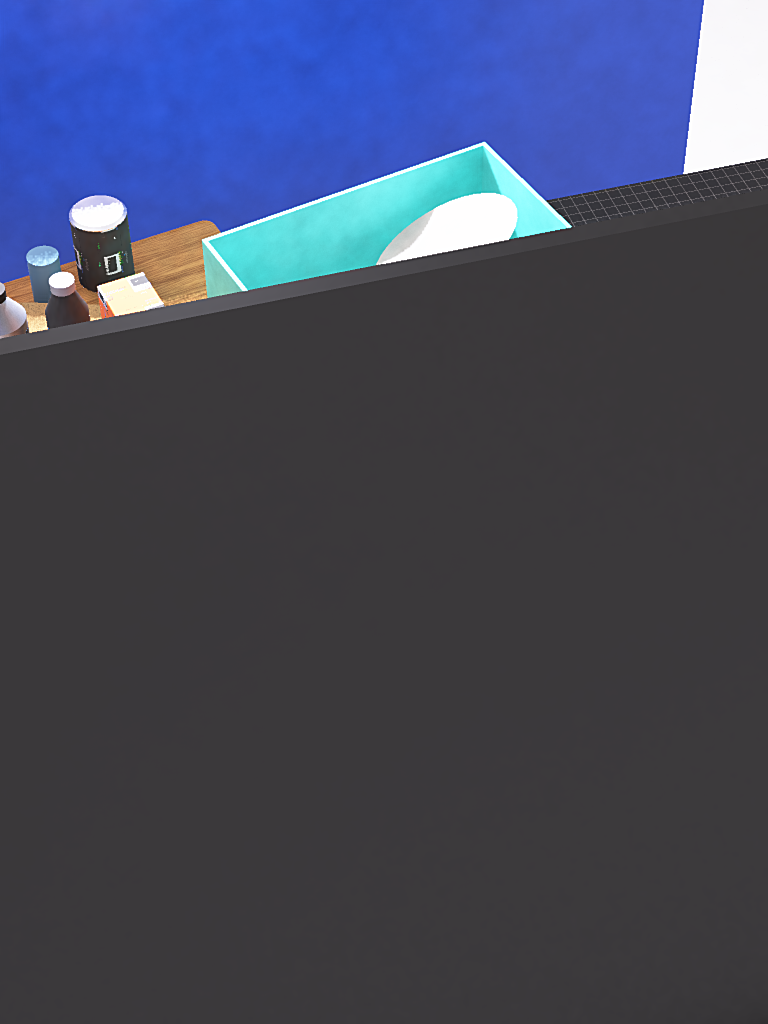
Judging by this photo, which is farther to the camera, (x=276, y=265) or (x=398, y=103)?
(x=398, y=103)

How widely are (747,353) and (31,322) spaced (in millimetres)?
1036

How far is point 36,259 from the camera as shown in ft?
8.225

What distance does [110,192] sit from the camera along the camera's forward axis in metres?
2.874

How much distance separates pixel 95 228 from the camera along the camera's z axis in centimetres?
248.9

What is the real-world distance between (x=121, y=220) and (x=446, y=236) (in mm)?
418

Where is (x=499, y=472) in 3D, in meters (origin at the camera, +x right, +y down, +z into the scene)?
(0.109, -0.037, 1.850)

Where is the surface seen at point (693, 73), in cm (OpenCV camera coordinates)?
(47.8, -67.8, 303.0)

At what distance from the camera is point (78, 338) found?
1.594 m

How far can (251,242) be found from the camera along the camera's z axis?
94.76 inches

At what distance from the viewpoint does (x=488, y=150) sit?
8.175 feet

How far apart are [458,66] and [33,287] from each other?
76.4cm

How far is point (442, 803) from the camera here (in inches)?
86.86

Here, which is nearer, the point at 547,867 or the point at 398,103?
the point at 547,867

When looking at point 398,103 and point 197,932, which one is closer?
point 197,932

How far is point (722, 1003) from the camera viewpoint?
2.749 metres

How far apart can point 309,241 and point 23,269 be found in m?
0.648

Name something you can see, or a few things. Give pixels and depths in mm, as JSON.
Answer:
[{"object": "cylinder", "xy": [42, 270], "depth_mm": 2504}]
